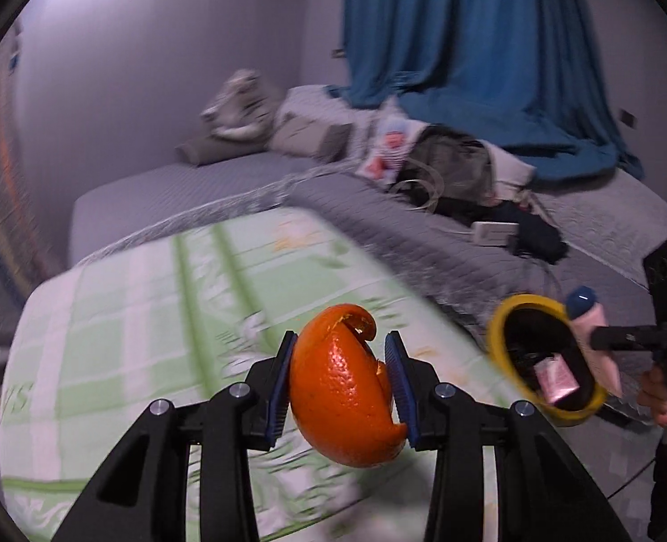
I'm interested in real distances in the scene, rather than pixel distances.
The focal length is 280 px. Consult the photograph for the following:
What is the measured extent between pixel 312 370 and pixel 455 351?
263 mm

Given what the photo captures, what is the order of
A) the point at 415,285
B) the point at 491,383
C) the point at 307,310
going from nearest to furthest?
the point at 491,383
the point at 307,310
the point at 415,285

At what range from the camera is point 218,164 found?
144.4 cm

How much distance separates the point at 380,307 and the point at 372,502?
237 millimetres

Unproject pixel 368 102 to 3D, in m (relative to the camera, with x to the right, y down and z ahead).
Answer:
(0.207, -1.019, 1.428)

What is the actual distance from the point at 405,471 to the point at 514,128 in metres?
1.457

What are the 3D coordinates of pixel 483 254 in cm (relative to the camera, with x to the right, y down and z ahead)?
(46.5, -5.1, 76.0)

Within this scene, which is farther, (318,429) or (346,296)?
(346,296)

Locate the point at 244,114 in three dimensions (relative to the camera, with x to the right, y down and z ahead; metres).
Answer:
(-0.603, -1.036, 1.552)

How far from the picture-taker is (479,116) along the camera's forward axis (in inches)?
43.72

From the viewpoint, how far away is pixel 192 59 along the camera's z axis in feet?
3.968

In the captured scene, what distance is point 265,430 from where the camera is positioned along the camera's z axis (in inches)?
2.52

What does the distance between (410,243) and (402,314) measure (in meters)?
0.558

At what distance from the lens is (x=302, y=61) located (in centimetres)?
187.1

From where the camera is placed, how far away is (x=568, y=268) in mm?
726

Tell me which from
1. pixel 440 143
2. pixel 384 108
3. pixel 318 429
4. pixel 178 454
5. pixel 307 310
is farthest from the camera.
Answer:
pixel 384 108

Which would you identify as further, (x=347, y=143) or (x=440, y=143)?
(x=347, y=143)

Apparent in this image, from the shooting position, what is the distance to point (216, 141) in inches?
58.26

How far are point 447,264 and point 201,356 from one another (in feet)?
2.414

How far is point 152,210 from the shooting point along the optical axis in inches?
34.60

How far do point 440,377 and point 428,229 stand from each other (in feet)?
2.218

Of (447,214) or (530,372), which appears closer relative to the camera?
(530,372)

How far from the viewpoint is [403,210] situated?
973mm
